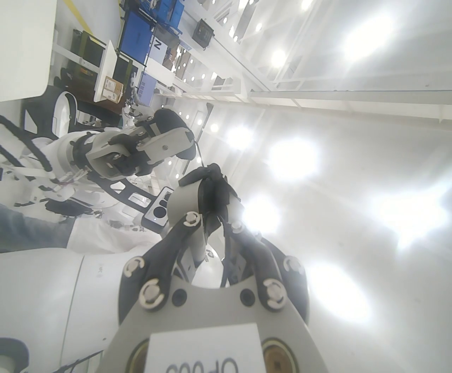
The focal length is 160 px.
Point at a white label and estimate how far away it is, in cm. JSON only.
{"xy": [233, 349], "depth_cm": 4.7}
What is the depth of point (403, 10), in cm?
267.6
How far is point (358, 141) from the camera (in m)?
2.930
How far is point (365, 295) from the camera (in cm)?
227.0
